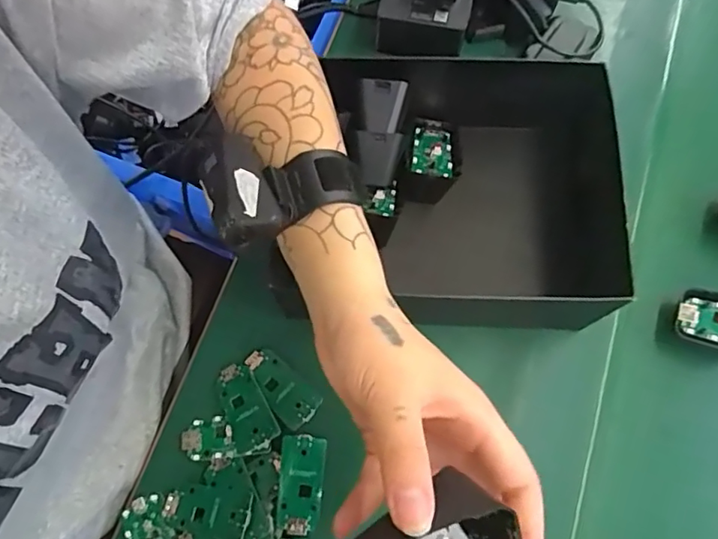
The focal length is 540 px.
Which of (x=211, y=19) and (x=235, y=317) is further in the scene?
(x=235, y=317)

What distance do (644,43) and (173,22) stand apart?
42.9cm

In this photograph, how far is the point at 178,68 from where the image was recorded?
0.950ft

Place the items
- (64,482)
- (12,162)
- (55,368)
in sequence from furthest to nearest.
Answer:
1. (64,482)
2. (55,368)
3. (12,162)

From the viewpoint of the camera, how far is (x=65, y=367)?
26.1 centimetres

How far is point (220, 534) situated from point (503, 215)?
33.4 centimetres

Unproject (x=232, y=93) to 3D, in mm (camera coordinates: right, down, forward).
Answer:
(-77, -107, 326)

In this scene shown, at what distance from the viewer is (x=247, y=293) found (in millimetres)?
430

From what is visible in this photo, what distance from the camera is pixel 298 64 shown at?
0.320 m

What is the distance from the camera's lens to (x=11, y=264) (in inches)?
8.50

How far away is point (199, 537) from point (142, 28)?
1.043 feet

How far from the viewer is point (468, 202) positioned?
48.3cm

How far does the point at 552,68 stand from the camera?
1.312ft

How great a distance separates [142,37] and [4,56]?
0.076m

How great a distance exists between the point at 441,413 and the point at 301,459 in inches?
6.74

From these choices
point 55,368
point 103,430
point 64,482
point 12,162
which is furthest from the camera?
point 103,430

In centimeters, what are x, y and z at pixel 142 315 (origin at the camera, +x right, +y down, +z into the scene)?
(-18.4, 3.9, 45.0)

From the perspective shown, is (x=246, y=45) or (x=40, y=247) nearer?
(x=40, y=247)

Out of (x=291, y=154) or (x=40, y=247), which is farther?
(x=291, y=154)

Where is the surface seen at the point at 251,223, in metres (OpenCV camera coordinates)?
(-0.053, -0.023, 0.266)

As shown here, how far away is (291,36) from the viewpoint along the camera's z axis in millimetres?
324

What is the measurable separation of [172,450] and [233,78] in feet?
0.867

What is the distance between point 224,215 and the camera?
0.875 ft
